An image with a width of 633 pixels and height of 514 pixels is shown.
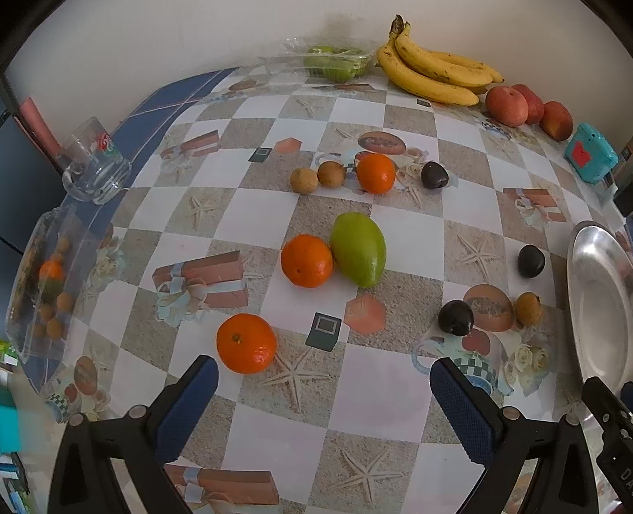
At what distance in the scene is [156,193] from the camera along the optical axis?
26.3 centimetres

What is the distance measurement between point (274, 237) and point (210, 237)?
2.51 inches

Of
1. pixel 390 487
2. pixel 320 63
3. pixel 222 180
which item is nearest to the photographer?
pixel 390 487

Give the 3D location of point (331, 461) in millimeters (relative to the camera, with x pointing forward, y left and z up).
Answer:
(131, -10, -136)

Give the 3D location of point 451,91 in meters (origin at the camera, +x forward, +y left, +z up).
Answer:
(0.283, -0.197, 0.255)

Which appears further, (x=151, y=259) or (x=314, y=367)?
(x=151, y=259)

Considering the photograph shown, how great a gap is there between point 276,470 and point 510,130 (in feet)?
1.672

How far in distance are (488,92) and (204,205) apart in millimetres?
444

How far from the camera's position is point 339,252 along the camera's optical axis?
0.172 m

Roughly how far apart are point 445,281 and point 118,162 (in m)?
0.437

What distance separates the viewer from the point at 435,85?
0.288 meters

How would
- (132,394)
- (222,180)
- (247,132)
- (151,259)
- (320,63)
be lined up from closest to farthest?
(132,394), (151,259), (222,180), (247,132), (320,63)

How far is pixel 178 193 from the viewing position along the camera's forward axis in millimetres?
257

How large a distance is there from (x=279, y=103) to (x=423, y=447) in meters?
0.414

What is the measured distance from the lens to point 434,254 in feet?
0.643

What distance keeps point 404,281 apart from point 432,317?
3.5 centimetres

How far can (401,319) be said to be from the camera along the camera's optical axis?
6.84 inches

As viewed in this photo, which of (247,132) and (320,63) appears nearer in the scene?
(247,132)

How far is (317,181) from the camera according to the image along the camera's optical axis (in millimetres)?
224

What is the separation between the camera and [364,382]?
0.155 m

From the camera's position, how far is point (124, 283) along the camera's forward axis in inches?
8.24

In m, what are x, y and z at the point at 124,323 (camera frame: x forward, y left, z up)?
(0.190, 0.187, -0.058)
